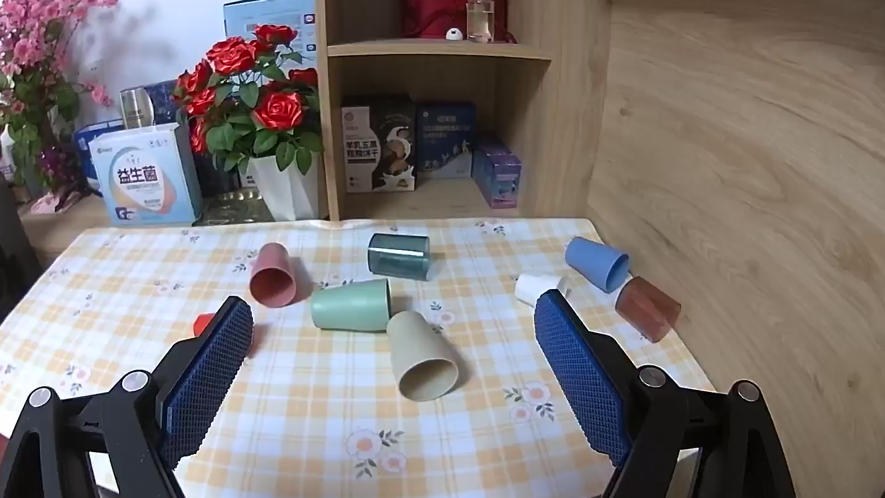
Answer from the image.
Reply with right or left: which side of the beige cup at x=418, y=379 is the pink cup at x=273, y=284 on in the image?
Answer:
left
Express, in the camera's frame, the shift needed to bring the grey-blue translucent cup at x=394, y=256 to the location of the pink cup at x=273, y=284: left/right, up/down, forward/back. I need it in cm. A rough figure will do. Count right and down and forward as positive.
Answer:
(-19, 4, -2)
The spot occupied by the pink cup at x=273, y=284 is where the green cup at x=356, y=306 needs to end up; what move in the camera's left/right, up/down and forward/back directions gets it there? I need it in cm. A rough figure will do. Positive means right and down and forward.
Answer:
(-14, 0, 10)
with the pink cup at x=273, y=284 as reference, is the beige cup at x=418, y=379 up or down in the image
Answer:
down
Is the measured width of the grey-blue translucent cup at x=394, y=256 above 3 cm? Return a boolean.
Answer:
True
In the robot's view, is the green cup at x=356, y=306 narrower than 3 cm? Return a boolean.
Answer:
False
